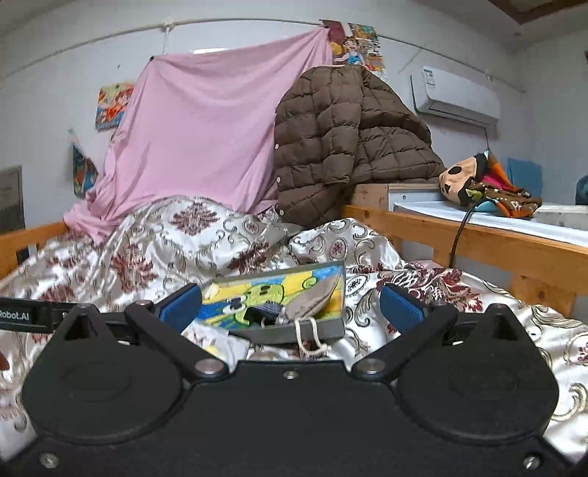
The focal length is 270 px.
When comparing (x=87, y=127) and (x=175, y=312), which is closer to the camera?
(x=175, y=312)

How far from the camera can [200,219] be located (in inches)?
34.97

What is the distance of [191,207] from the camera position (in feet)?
3.094

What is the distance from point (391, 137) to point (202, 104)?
903 mm

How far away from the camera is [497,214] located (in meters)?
0.459

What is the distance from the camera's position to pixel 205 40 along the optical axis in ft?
3.920

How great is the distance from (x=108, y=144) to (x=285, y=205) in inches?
40.73

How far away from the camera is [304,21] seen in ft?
4.229

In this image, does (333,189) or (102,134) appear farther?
(102,134)

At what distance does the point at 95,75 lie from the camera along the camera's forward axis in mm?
1072

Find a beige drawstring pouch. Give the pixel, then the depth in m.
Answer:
(312, 297), 0.436 m

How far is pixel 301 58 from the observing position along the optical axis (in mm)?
1290

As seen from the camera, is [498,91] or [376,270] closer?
[376,270]

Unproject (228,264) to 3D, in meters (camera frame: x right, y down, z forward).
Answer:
(-0.196, 0.103, 0.770)

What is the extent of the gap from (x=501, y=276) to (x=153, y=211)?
40.58 inches

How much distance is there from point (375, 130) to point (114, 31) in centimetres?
163.3

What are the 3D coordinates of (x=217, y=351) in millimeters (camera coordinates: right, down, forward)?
(-118, 186, 372)

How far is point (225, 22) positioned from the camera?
47.29 inches
